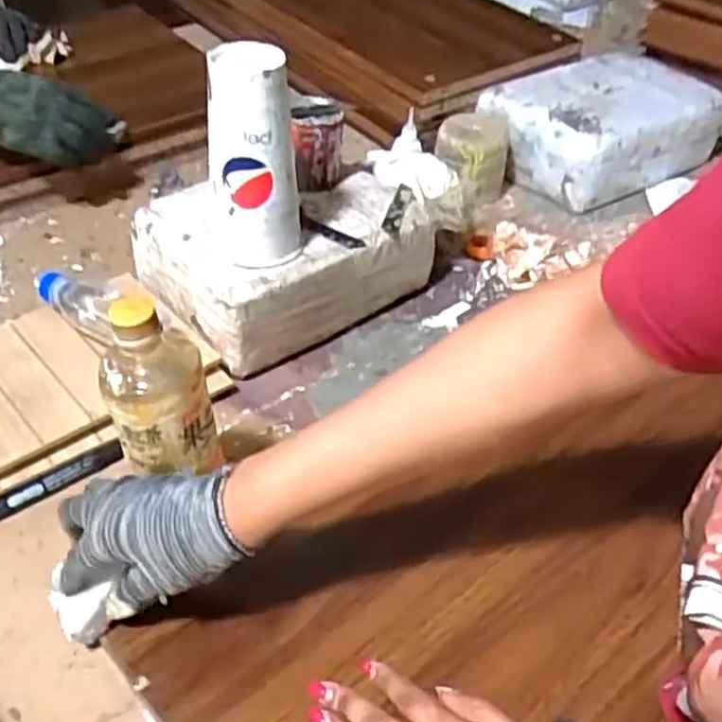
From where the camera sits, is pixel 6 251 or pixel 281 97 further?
pixel 6 251

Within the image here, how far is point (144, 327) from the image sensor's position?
487mm

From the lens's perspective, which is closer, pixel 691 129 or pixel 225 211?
pixel 225 211

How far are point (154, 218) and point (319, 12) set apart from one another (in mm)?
574

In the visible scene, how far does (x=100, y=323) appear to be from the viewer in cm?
71.8

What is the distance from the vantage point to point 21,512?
0.61 metres

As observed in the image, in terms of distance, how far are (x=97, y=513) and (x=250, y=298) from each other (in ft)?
0.91

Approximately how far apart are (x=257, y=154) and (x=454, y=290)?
1.011ft

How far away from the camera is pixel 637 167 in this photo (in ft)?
3.35

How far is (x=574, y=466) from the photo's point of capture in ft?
2.07

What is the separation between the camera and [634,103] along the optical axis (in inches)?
39.86

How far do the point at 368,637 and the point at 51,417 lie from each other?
34.7cm

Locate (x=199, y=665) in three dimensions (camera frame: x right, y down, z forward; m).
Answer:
(-0.109, 0.205, 0.488)

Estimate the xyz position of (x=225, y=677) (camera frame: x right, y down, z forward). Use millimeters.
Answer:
(-90, 211, 483)

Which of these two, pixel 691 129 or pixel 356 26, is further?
pixel 356 26

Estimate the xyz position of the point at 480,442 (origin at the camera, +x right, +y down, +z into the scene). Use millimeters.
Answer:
(67, 46, 421)

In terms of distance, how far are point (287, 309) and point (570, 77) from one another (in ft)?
2.01

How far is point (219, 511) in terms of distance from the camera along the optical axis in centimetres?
44.4

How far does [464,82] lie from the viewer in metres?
1.05

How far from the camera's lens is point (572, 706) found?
0.46 meters

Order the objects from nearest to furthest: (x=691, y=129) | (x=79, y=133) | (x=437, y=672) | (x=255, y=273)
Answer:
(x=437, y=672) → (x=255, y=273) → (x=79, y=133) → (x=691, y=129)

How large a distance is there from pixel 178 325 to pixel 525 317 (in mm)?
447

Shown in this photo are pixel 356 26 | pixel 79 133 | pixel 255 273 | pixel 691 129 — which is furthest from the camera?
pixel 356 26
